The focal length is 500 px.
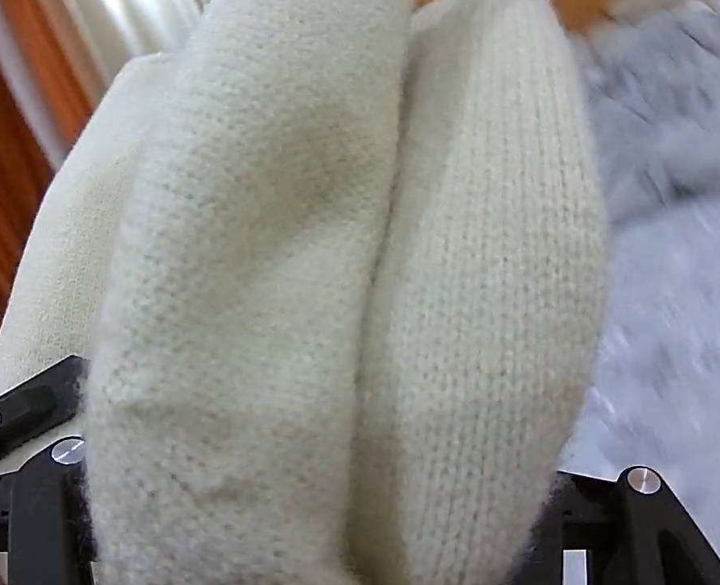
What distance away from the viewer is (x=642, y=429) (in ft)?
1.929

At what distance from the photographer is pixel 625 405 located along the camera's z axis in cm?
64.2

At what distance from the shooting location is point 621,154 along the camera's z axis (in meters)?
1.170

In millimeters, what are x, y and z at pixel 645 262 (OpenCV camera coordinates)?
(595, -43, 912)

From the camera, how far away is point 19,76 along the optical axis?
4.375 feet

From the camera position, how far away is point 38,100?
4.479 ft

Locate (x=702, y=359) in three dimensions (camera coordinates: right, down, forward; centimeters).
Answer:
(52.0, 11.5, 61.9)

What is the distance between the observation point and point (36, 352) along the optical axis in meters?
0.131

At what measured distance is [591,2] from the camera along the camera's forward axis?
63.80 inches

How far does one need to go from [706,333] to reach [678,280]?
180mm

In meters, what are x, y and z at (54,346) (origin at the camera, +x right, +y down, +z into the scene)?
(-0.093, 0.019, 0.133)

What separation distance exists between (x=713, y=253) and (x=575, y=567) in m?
0.673

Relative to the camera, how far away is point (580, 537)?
74 mm

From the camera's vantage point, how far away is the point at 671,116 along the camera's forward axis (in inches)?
44.16
